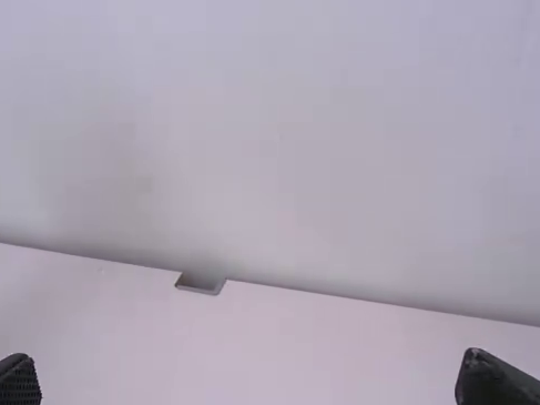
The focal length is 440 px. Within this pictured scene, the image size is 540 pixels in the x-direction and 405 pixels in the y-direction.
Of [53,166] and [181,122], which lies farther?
[53,166]

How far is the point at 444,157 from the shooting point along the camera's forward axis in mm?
430

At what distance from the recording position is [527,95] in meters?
0.38

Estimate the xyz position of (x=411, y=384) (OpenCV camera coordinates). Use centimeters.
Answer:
(13.8, 17.7, 42.5)

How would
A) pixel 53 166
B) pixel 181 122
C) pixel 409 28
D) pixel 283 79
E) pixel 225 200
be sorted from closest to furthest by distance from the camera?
pixel 409 28 → pixel 283 79 → pixel 181 122 → pixel 225 200 → pixel 53 166

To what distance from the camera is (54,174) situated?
23.40 inches

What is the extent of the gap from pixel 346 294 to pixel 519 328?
190mm

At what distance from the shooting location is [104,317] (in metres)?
0.53

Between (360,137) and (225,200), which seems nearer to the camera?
(360,137)

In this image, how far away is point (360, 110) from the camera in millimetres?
428

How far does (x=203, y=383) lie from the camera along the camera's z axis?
44.0cm

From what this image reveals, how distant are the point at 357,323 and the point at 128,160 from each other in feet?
1.12

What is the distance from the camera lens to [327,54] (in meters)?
0.41

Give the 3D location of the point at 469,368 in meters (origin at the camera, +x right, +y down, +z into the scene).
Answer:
(0.041, 0.035, 0.091)

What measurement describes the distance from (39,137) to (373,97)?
431 mm

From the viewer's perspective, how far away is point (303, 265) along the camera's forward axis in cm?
55.5

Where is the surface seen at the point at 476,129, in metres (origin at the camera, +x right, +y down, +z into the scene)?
(0.188, -0.067, 0.409)

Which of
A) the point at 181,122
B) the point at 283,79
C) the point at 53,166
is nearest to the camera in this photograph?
the point at 283,79

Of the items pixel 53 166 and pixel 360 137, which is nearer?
pixel 360 137

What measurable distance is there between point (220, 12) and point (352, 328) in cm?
35.7

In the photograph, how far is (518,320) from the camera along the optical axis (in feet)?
1.66

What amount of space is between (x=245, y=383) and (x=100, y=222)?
32.9 cm

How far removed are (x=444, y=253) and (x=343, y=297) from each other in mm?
126
